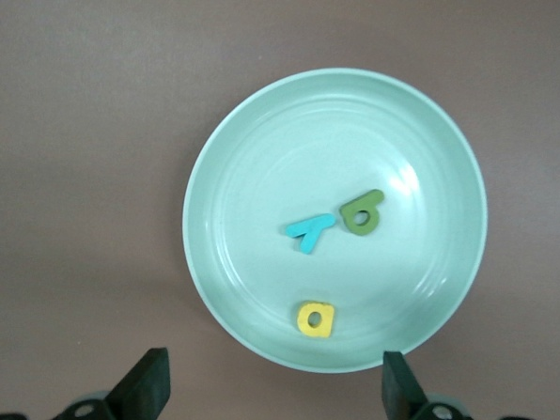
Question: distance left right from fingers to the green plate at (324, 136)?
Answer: Right: 1.0 in

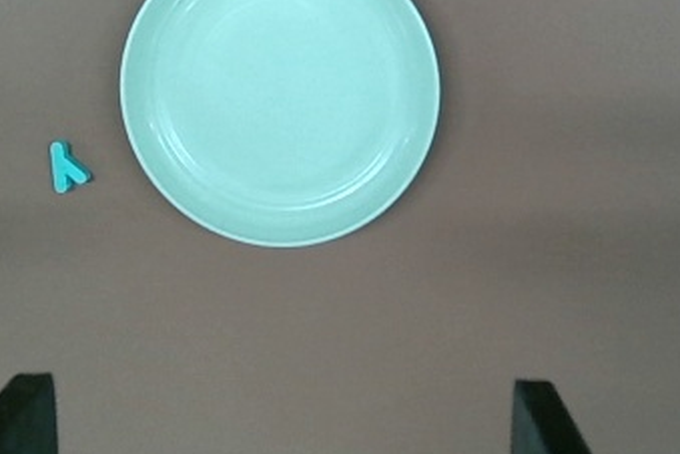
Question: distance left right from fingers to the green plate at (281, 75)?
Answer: Left: 1.0 in

